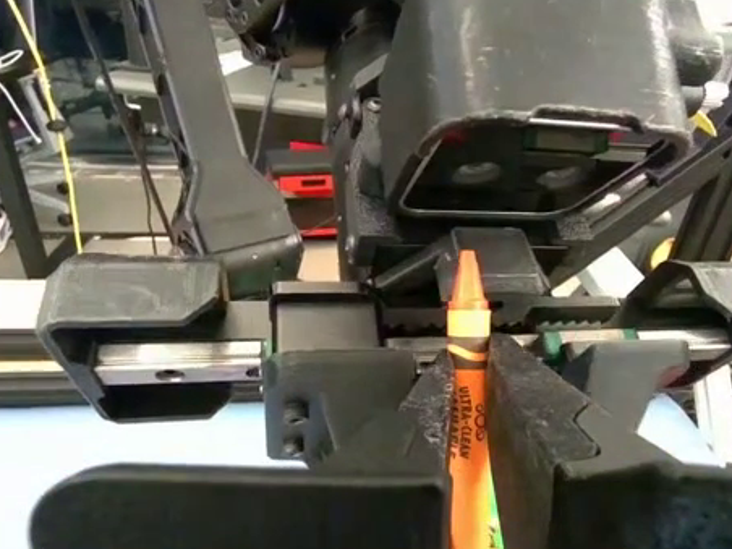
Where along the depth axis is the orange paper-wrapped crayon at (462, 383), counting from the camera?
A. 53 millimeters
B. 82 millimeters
B. 82 millimeters
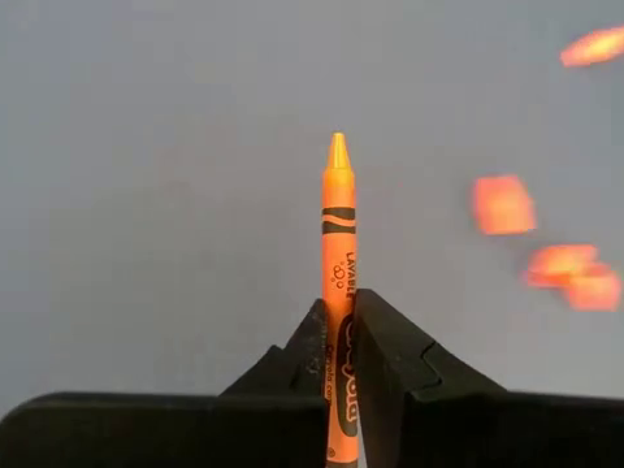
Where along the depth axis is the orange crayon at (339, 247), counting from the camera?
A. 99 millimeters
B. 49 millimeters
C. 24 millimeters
A. 99 millimeters
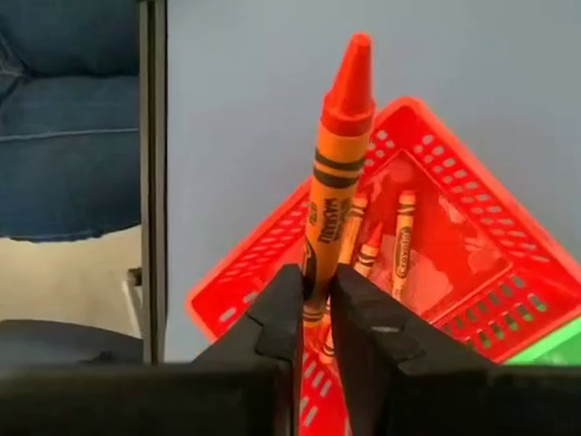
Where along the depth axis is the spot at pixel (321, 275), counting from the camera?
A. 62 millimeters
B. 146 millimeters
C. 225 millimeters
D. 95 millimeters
D. 95 millimeters
